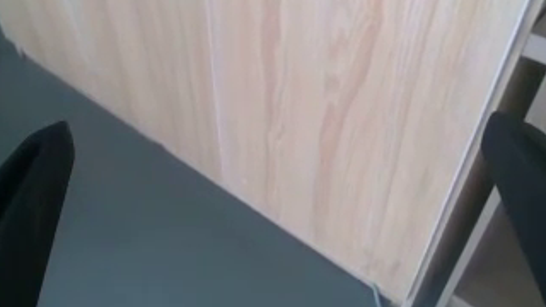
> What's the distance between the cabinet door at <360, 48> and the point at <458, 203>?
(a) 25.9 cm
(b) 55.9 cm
a
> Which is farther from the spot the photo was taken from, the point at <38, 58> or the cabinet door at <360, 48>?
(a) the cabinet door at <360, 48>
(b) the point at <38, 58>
b
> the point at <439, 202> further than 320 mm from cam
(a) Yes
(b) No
a
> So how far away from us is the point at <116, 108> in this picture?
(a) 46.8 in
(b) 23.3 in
a
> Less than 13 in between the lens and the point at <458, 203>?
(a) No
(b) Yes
a
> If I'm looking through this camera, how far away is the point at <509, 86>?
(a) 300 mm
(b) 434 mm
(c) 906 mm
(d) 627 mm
d
